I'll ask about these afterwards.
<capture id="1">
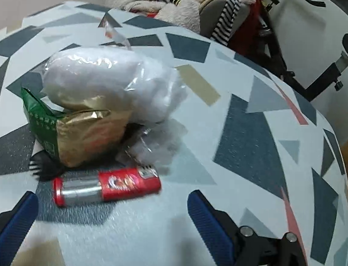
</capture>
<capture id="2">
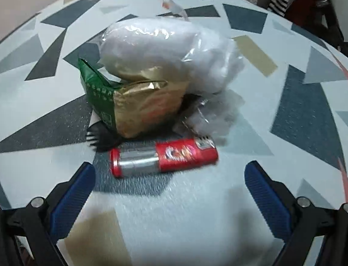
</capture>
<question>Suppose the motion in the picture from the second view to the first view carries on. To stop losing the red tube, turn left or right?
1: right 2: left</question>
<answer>2</answer>
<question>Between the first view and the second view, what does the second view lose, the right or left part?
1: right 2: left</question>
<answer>1</answer>
